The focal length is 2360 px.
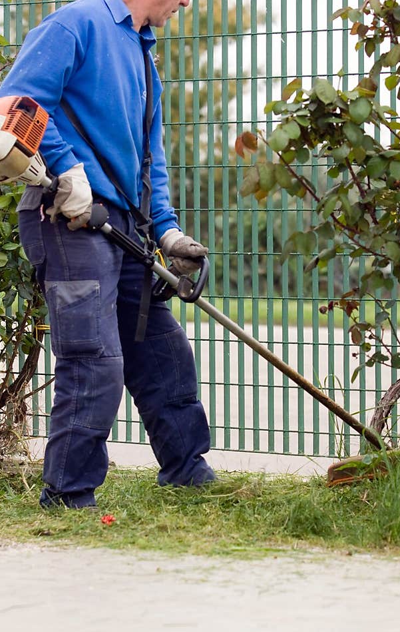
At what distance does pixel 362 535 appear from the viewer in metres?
8.15

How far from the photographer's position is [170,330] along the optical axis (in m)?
9.85

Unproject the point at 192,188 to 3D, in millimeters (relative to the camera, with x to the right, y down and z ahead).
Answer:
(-44, -696, 12838)

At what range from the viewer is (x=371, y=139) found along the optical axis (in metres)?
8.30

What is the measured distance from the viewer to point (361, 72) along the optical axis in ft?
36.2

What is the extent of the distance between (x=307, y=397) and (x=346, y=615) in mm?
11080

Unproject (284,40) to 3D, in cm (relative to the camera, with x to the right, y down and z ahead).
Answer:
(40, -131, 1125)

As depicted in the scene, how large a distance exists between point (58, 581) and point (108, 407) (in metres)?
1.85

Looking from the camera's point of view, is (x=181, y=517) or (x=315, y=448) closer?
(x=181, y=517)

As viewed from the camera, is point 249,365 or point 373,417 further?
point 249,365

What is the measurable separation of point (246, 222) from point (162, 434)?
225 cm

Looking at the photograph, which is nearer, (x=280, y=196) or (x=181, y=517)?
(x=181, y=517)

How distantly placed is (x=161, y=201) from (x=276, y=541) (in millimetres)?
2242

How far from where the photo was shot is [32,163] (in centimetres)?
858

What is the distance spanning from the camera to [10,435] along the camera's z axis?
38.2 feet

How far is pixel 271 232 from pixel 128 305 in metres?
1.82

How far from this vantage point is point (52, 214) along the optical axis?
8.84 meters

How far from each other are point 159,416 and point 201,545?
181 cm

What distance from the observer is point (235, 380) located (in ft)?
47.0

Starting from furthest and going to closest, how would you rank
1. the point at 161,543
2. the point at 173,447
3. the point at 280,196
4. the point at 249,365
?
the point at 249,365 → the point at 280,196 → the point at 173,447 → the point at 161,543

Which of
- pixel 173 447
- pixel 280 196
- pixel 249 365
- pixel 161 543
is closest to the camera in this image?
pixel 161 543

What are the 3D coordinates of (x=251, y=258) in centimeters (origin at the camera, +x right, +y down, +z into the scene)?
(26, -29, 1173)

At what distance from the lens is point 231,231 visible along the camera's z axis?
13198 millimetres
